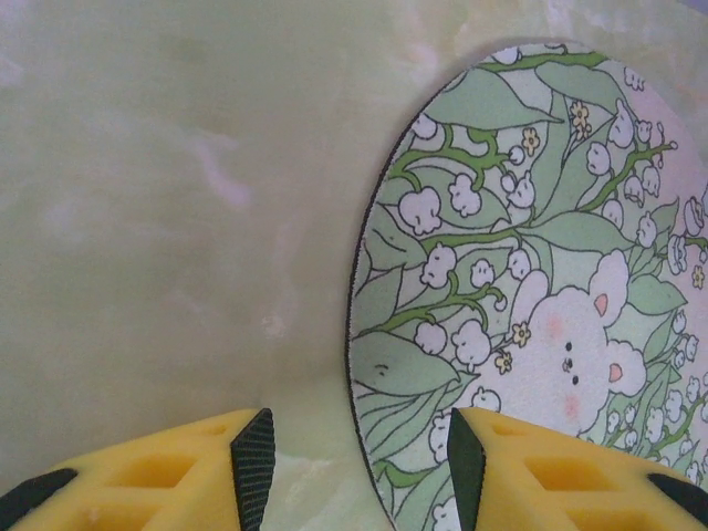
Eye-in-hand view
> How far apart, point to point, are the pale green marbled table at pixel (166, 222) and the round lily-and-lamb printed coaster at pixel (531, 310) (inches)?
Roughly 4 in.
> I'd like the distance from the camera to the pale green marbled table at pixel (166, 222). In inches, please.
Roughly 3 in.
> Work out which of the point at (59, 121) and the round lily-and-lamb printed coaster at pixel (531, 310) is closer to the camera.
The point at (59, 121).
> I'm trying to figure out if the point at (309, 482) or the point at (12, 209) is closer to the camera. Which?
The point at (12, 209).
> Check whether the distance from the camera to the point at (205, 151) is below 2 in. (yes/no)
No.
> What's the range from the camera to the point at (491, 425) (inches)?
Roughly 3 in.
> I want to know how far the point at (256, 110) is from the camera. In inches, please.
Roughly 4 in.
